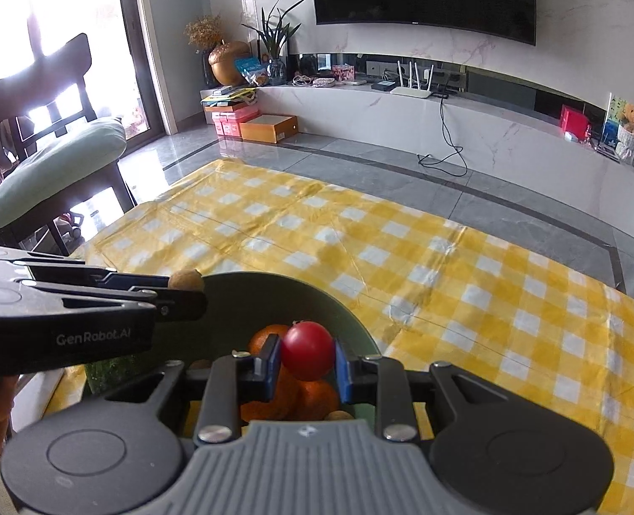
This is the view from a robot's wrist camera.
Prompt: Is it the case that the spot at 314,413 lies farther from the camera than the spot at 368,30? Return a boolean.
Response: false

Prompt: camera to the spot at 313,139 distance pls
Use centimetres. Leave out the unit.
Response: 175.9

Prompt: what depth is the small red fruit seen at 308,349 at
Use centimetres. Leave out the unit.
Response: 13.2

Prompt: What's the z-distance of the spot at 440,378 from the camera in centimetres? Leave out the unit.
Response: 8.0

